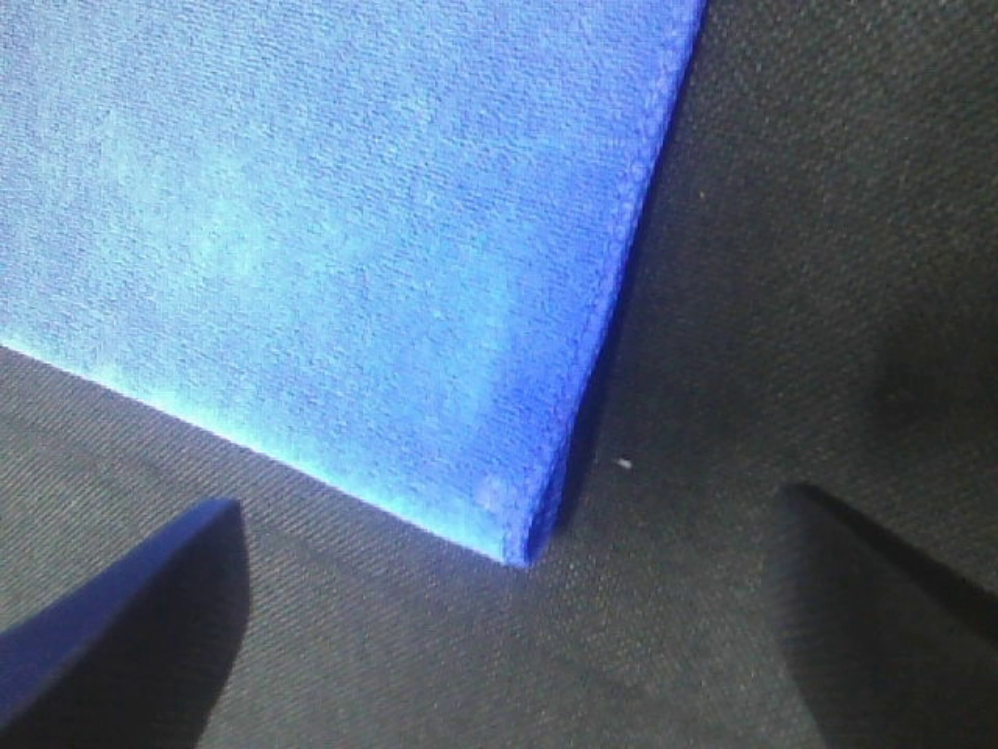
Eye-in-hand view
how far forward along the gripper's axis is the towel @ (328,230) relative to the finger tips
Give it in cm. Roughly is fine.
7 cm
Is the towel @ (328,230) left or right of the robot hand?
left
